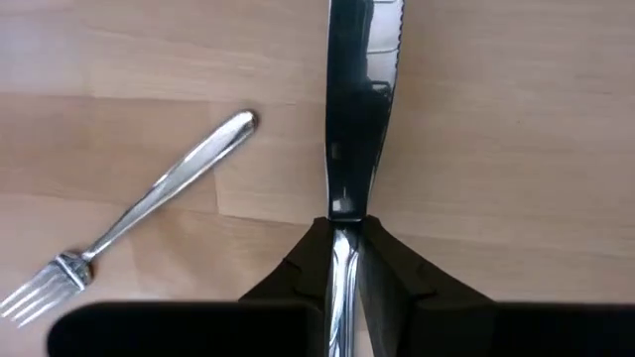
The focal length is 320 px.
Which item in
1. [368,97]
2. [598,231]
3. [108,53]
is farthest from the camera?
[108,53]

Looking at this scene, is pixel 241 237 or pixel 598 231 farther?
pixel 241 237

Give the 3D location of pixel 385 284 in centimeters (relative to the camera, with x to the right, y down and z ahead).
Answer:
(1.6, 2.6, 7.6)

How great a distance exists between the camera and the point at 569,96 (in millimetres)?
96

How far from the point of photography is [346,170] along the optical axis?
0.091m

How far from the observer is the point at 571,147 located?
0.100 meters

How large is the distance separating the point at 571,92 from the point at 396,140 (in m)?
0.053

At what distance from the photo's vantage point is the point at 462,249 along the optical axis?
0.117 meters

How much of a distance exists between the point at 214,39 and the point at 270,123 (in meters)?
0.036

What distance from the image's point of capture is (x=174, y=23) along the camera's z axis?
11.8 centimetres

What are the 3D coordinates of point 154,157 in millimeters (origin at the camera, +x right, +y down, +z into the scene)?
(-69, -8, 137)

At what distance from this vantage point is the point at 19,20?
0.435 ft

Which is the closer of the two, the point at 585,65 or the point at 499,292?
the point at 585,65

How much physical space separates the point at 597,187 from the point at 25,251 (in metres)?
0.260

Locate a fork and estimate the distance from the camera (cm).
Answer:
(129, 223), 15.1 cm

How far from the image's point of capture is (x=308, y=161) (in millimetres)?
121

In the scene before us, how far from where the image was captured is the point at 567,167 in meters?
0.102

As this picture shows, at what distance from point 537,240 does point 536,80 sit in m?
0.054
